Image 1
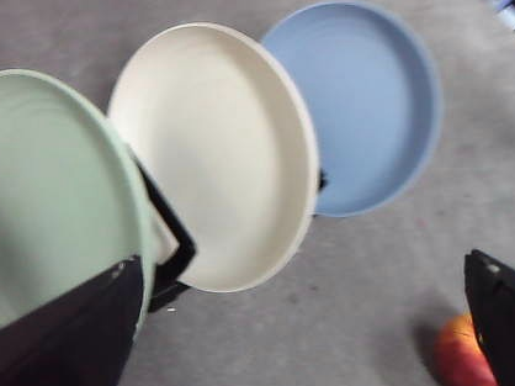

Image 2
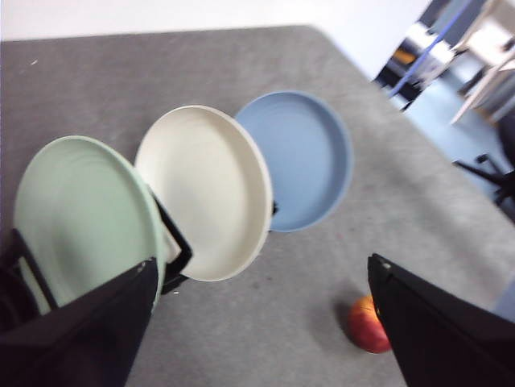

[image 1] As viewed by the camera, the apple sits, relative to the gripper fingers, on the right.
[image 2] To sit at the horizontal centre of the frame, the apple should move left.
